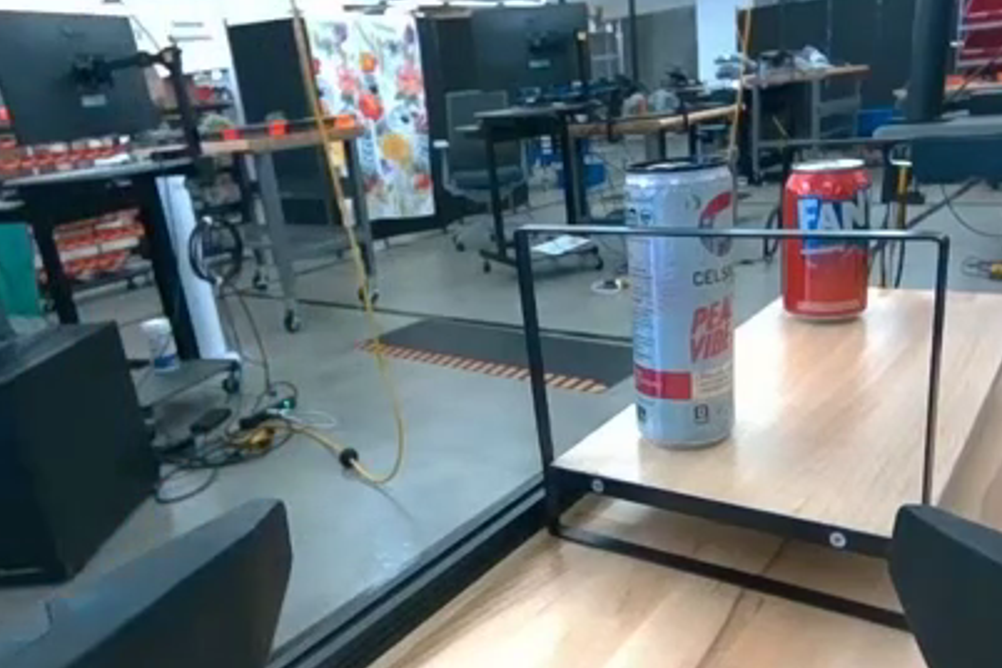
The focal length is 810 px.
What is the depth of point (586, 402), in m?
3.09
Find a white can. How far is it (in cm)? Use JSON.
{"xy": [681, 190], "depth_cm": 40.9}
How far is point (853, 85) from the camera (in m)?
4.86
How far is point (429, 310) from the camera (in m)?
4.63
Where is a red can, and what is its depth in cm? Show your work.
Location: (826, 188)
Opposite edges: (827, 160), (827, 317)
Apparent size = 317 - 160 = 157 px
Real size ≈ 12.5 cm
Distance from the camera = focal length * real size / apparent size = 810 * 12.5 / 157 = 64.5 cm
